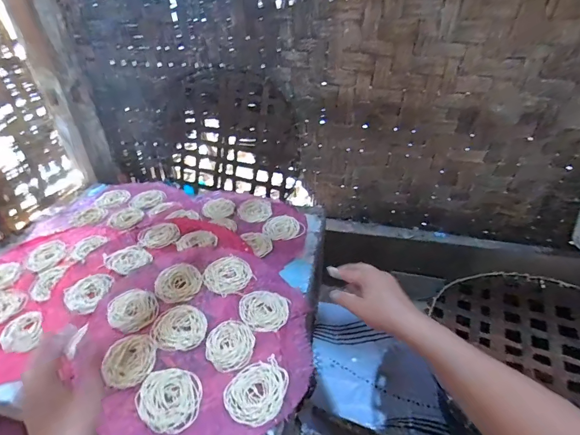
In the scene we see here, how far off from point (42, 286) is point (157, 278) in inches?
8.39

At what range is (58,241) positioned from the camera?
0.679 meters

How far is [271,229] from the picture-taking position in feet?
2.369

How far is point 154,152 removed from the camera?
1.055 metres

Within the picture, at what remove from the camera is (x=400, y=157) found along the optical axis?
2.824ft

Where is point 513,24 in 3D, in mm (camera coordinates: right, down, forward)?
(391, -343, 664)

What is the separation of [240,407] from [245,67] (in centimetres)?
71.1

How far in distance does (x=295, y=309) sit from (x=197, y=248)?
22.8 cm

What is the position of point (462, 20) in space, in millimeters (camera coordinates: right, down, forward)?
(311, -360, 677)

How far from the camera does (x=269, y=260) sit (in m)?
0.646

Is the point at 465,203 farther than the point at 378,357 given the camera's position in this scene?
Yes

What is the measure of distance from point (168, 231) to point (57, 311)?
235mm

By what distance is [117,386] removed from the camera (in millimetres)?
442

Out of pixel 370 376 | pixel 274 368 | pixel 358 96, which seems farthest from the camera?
pixel 358 96

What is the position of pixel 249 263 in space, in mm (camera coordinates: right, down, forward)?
(-74, 82, 623)

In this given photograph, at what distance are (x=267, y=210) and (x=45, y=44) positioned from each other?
0.679 meters

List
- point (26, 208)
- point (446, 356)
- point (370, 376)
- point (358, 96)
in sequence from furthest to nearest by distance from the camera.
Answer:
point (26, 208)
point (358, 96)
point (370, 376)
point (446, 356)

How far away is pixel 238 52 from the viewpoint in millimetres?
812

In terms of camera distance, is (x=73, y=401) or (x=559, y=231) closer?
(x=73, y=401)

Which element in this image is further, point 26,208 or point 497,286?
point 26,208

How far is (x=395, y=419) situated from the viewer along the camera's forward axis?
2.181 ft

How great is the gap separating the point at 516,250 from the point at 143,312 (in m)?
0.847

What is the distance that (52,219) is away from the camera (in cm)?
76.5
